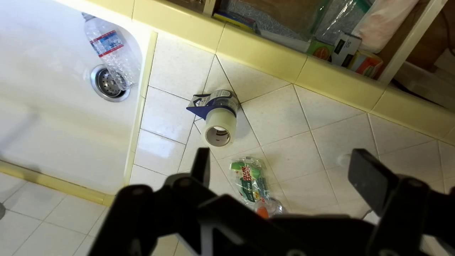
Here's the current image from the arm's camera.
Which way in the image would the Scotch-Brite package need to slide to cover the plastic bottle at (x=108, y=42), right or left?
Left

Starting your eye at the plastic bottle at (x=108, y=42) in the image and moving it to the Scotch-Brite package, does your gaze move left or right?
Right

